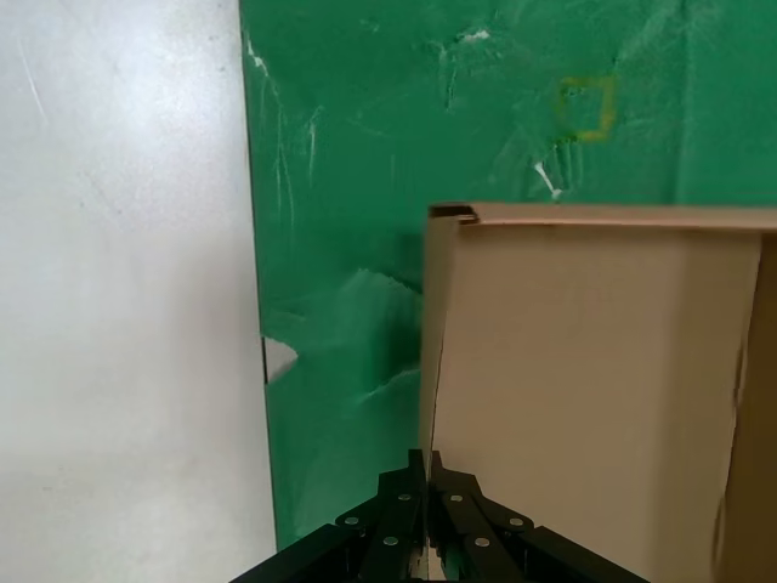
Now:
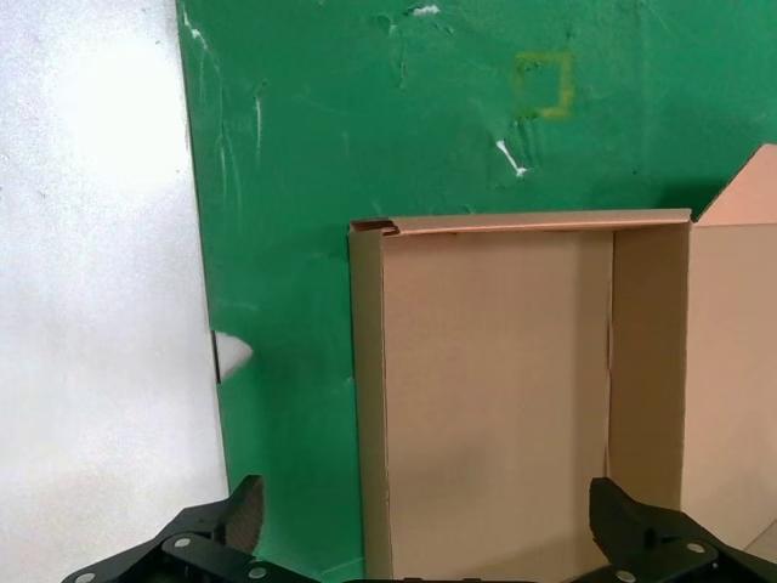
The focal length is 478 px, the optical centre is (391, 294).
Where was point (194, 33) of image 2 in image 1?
[257, 61]
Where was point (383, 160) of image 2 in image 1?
[426, 182]
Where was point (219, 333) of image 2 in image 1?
[268, 339]
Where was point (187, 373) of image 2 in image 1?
[238, 374]
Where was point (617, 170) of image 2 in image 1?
[652, 193]
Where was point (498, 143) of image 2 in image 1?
[536, 166]
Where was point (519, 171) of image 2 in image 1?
[554, 193]
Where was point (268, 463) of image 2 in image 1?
[307, 457]
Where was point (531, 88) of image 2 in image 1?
[573, 112]
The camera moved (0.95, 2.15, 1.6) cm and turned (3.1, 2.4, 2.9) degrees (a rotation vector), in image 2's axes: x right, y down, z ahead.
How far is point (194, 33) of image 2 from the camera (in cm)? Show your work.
Match in image 1: (257, 61)
Lens distortion: small
Corrected for the turn = (257, 61) rotated by (-3.1, -2.4, -2.9) degrees = (228, 97)
Shift in y = 97 - 33 = 64 px
Pixels from centre = 97 - 294 = -197 px
Depth = (focal length * move down - pixels from centre * move ahead) / shift = (478 * 2.15 - (-197) * 1.6) / 64 = (1027.7 - (-315.2)) / 64 = 1342.9 / 64 = 21.0 cm
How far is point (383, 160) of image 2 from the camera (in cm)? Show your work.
Match in image 1: (426, 182)
Lens distortion: small
Corrected for the turn = (426, 182) rotated by (-3.1, -2.4, -2.9) degrees = (401, 208)
Shift in y = 208 - 160 = 48 px
Pixels from centre = 208 - 294 = -86 px
Depth = (focal length * move down - pixels from centre * move ahead) / shift = (478 * 2.15 - (-86) * 1.6) / 48 = (1027.7 - (-137.6)) / 48 = 1165.3 / 48 = 24.3 cm
